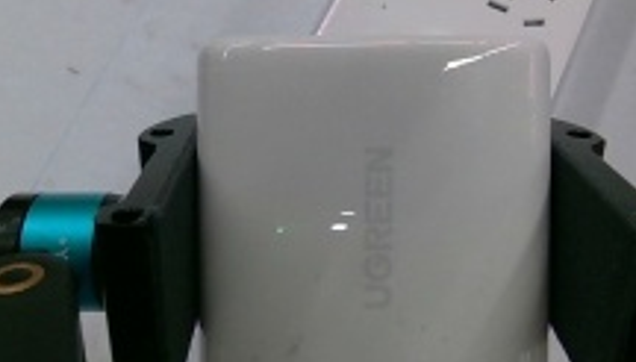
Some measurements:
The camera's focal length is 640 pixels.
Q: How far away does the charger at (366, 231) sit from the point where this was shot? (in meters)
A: Approx. 0.090 m
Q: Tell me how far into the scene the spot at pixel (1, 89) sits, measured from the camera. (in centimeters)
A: Approx. 26.3 cm
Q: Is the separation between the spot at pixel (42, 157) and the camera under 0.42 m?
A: Yes
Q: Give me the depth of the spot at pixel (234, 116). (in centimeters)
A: Approx. 9.0 cm
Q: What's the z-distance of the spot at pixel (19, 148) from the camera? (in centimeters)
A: Approx. 25.7 cm
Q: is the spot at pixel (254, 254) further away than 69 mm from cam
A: Yes
